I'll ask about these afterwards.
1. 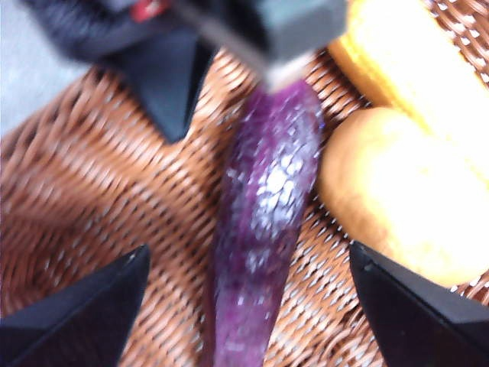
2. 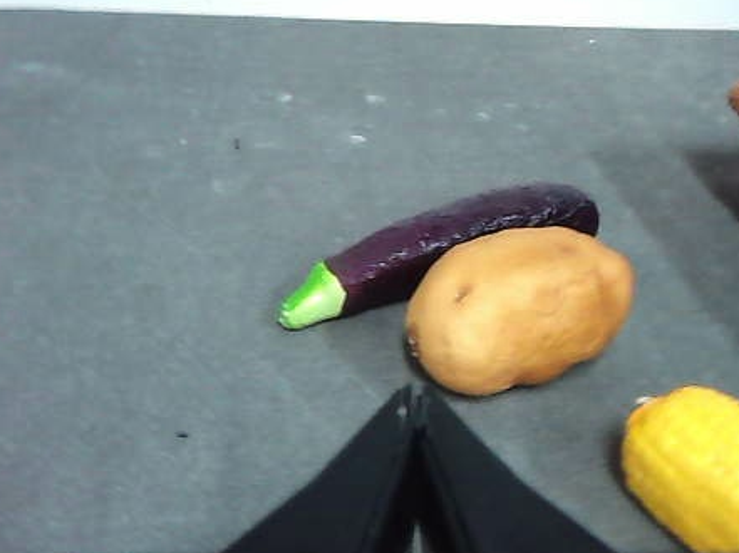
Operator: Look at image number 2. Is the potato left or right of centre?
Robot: right
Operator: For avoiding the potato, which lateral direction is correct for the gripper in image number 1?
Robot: left
